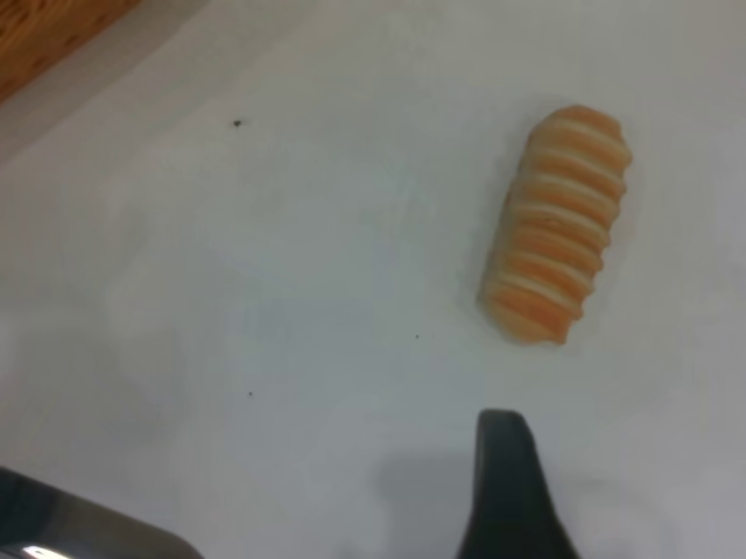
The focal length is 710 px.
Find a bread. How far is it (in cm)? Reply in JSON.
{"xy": [557, 227], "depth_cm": 39.6}
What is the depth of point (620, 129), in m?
0.432
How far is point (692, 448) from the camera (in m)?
0.411
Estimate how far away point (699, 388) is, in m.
0.420
